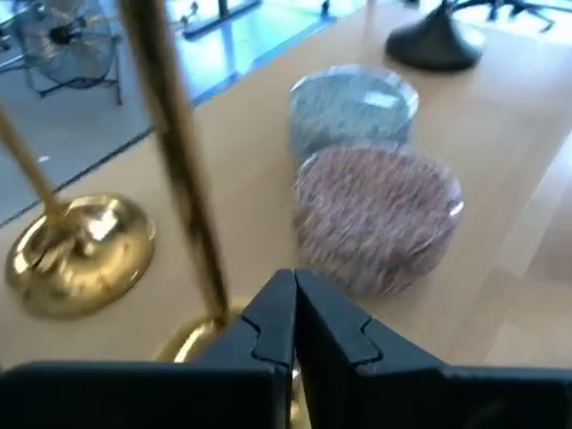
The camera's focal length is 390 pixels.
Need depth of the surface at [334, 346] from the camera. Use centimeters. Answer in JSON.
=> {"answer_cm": 6.5}
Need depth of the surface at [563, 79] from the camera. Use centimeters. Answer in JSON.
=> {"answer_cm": 27.6}
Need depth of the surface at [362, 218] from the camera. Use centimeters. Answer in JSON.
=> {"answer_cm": 13.8}
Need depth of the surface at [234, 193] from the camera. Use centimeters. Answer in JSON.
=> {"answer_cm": 20.1}
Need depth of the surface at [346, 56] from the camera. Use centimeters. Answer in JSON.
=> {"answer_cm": 30.1}
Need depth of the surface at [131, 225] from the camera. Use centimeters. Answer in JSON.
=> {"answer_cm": 17.4}
